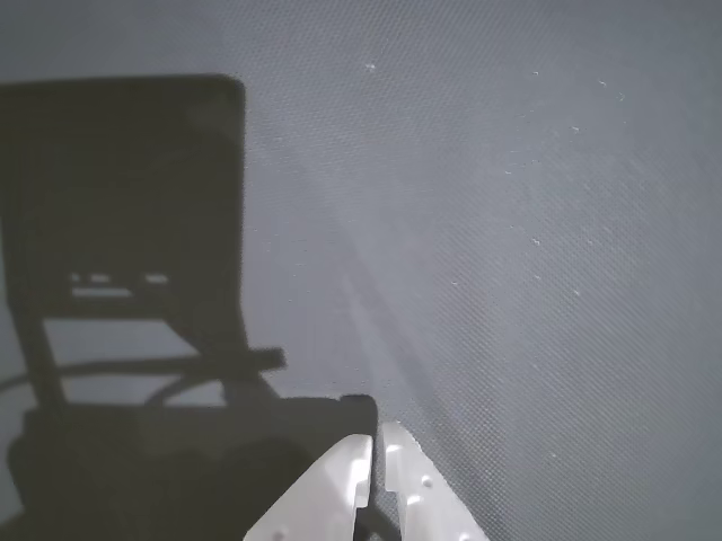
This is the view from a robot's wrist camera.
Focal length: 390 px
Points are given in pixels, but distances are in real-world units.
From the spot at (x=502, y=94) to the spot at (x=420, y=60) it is 2 cm.
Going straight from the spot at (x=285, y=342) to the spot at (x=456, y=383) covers 4 cm.
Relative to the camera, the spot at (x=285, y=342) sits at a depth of 10 cm.
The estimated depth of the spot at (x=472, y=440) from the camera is 10 cm.
